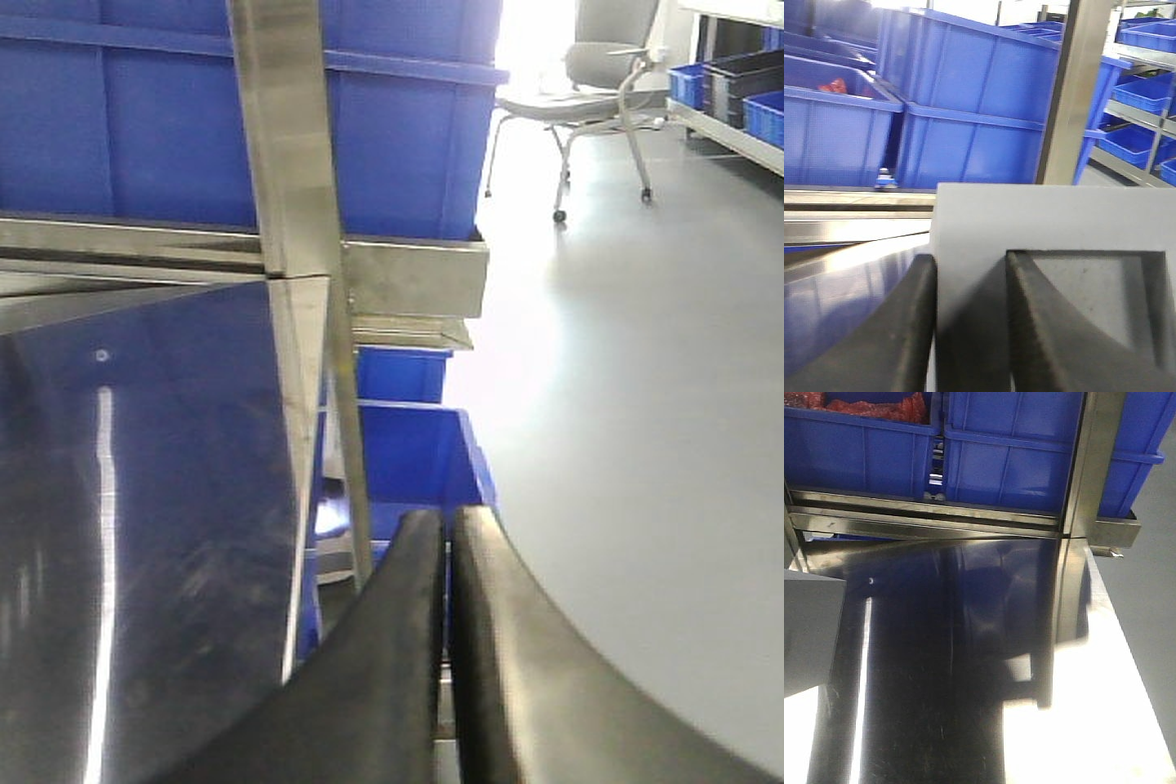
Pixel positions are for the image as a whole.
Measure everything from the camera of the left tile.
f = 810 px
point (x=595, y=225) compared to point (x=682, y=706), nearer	point (x=682, y=706)
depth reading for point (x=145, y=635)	13.0 inches
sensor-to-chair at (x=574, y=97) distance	133.5 inches
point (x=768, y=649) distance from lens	51.3 inches
